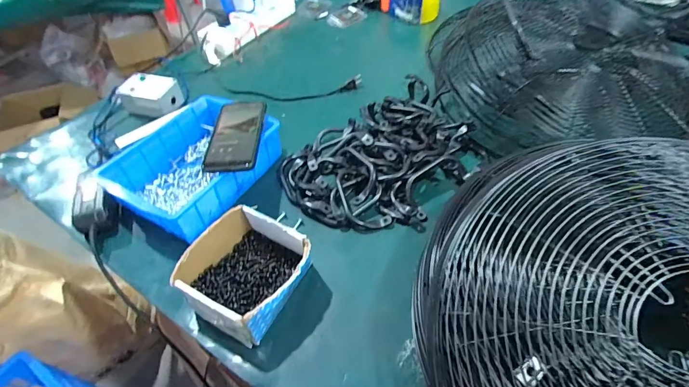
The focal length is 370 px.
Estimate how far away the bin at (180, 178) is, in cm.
61.2
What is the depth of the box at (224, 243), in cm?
46.1
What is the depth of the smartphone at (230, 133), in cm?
58.3
